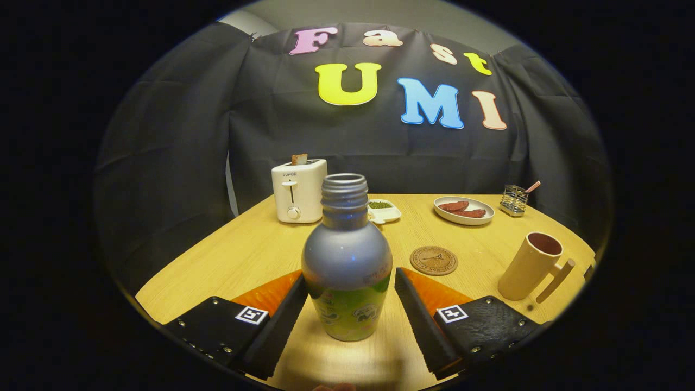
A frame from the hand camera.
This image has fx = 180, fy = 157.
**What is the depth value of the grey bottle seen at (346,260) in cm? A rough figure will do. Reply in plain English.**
10 cm from the camera.

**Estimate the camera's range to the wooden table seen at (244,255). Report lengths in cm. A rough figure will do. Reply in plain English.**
The camera is 29 cm from the wooden table seen at (244,255).

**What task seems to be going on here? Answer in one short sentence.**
The gripper seems to be picking up or placing a bottle on the table.

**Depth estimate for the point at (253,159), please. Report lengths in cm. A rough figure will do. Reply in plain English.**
74 cm.

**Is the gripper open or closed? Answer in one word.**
Open

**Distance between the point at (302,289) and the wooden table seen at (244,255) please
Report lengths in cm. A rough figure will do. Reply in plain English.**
It's about 25 cm.

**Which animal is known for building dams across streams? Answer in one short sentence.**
Beavers are known for building dams across streams.

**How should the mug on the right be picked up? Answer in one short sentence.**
Grip it by its handle and keep it upright.

